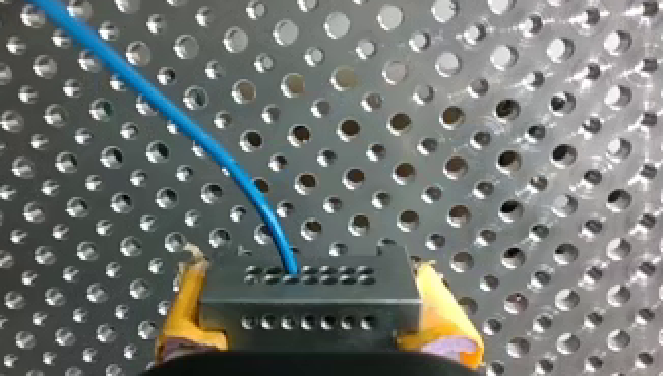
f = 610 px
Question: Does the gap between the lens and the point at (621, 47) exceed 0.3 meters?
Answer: Nope.

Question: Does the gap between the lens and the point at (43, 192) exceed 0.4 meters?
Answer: Nope.

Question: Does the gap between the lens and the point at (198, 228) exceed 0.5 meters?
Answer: Nope.

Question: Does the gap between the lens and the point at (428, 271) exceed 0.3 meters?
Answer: Nope.

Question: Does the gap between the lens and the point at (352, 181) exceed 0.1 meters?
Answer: Yep.

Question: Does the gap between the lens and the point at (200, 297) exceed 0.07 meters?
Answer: Yep.

